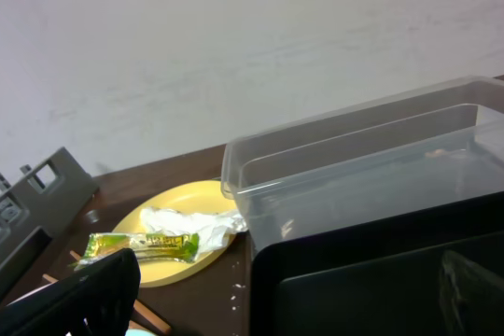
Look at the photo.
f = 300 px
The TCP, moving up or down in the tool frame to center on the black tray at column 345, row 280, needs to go 142 millimetres down.
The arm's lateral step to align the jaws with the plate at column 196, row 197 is 135 millimetres left.
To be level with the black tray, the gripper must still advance 141 millimetres.
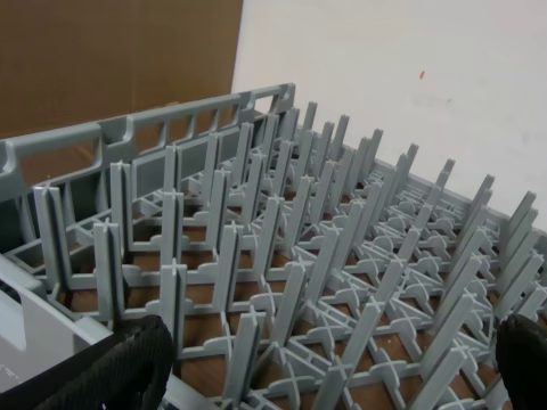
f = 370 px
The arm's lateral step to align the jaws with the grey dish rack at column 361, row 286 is 30 millimetres right.
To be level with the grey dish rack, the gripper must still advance 207 millimetres.
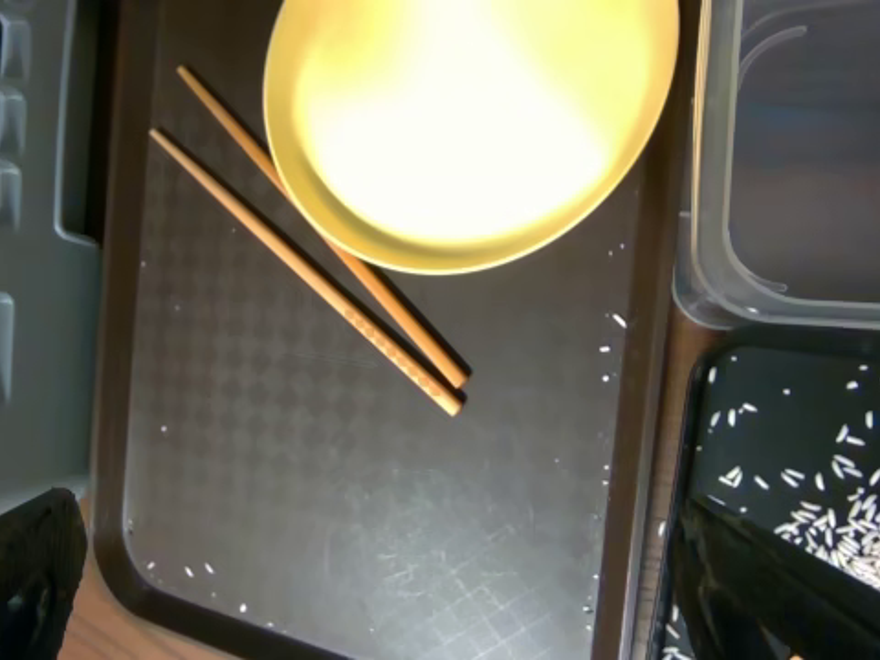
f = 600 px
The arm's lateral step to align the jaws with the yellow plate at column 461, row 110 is 42 millimetres right.
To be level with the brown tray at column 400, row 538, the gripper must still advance 151 millimetres.
